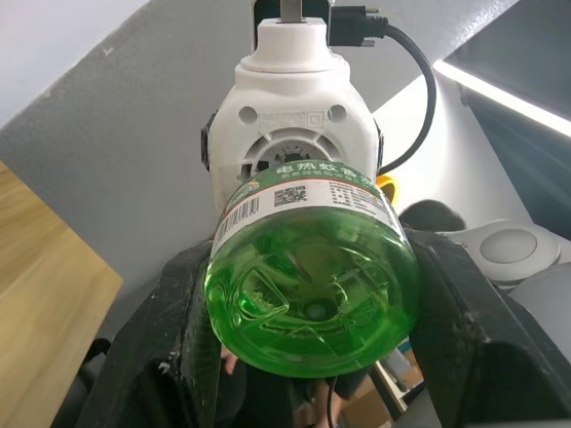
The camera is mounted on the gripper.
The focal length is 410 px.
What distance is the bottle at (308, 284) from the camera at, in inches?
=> 3.3 inches.
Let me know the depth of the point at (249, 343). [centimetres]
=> 8.8 centimetres.
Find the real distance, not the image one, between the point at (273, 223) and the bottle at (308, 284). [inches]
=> 0.7 inches.
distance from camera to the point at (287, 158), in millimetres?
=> 133 millimetres.
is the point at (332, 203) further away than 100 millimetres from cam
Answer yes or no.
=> No.
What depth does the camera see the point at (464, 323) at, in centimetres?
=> 6.5 centimetres.
